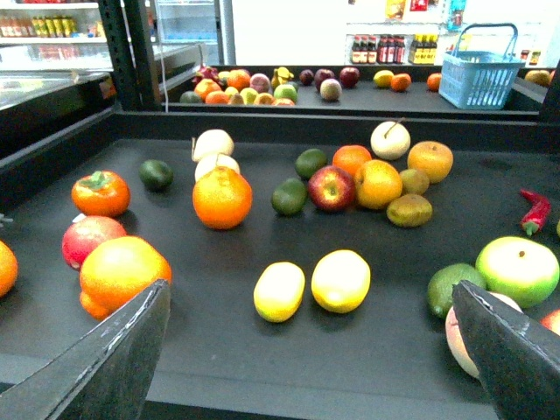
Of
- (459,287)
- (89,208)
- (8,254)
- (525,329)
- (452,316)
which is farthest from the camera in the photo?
(89,208)

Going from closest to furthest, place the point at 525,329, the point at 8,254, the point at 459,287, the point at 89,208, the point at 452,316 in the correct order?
the point at 525,329 < the point at 459,287 < the point at 452,316 < the point at 8,254 < the point at 89,208

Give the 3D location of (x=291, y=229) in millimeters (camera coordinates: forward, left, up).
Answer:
(609, -20, -27)

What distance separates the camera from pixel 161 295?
94 mm

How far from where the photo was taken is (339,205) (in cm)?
63.7

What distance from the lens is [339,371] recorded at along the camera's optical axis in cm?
37.0

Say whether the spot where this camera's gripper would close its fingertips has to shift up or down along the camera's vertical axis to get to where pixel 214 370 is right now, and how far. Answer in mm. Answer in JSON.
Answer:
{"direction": "down", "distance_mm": 145}

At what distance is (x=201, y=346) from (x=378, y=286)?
0.803 ft

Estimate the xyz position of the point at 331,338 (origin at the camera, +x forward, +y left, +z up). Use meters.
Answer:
(0.407, -0.060, -0.145)

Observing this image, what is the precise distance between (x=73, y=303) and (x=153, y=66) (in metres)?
0.838

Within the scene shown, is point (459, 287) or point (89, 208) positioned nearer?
point (459, 287)

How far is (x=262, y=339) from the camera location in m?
0.407

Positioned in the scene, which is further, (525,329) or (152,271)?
(152,271)

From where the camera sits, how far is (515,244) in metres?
0.436

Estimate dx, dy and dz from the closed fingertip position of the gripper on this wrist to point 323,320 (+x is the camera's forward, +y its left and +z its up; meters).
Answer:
(0.328, -0.045, -0.108)

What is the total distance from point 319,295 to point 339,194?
251mm

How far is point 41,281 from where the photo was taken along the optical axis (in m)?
0.490

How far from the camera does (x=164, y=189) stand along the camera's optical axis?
740 millimetres

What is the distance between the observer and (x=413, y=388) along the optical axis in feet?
1.152

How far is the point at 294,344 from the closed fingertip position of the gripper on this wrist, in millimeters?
325

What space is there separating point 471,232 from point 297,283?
0.351 meters

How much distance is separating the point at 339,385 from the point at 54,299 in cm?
38.0

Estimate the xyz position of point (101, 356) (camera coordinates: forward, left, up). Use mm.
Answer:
(69, 35, -28)

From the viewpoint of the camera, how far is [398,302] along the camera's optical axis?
452 mm

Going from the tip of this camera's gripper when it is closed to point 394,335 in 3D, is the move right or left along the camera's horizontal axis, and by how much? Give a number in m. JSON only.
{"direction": "right", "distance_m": 0.126}

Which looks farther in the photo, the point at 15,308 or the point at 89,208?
the point at 89,208

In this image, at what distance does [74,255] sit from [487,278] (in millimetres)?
539
